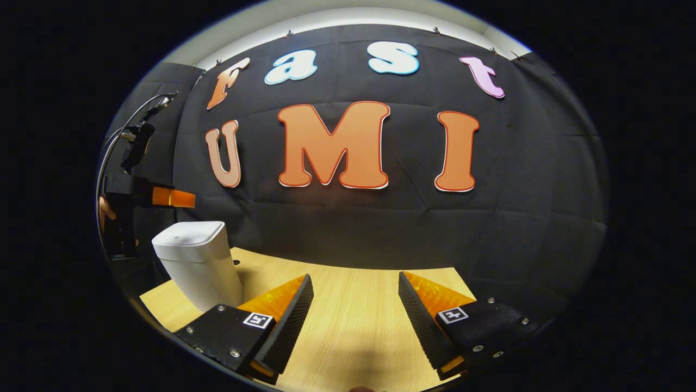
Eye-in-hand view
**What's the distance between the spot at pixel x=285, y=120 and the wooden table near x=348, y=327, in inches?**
29.5 in

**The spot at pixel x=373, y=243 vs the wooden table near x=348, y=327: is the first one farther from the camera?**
Yes

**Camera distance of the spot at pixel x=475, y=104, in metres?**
0.405 m

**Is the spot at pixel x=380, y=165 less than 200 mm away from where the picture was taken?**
No

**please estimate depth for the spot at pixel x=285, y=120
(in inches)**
19.8 in

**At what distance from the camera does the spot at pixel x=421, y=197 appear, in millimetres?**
528 mm

